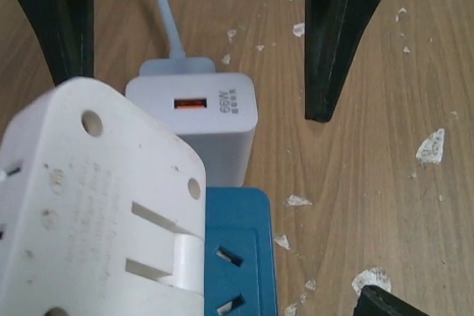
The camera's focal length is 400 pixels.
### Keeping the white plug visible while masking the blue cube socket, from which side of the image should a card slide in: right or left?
right

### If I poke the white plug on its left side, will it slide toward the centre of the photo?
yes

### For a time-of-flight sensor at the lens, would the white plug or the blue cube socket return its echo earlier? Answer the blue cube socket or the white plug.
the white plug

